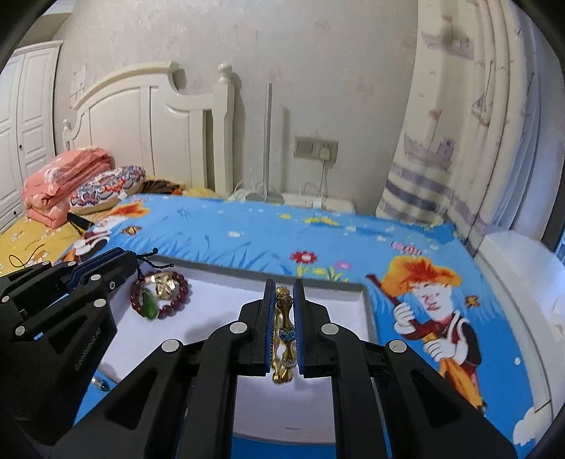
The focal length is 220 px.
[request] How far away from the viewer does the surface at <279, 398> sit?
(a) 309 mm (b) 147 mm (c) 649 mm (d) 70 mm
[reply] (b)
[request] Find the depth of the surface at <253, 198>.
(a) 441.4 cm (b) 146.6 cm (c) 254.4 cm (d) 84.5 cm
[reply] (d)
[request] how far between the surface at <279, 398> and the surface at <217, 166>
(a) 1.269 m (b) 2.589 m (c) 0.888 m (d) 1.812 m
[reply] (c)
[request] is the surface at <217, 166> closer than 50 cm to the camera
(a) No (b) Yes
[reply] (a)
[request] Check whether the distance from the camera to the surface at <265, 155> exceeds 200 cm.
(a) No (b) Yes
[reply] (a)
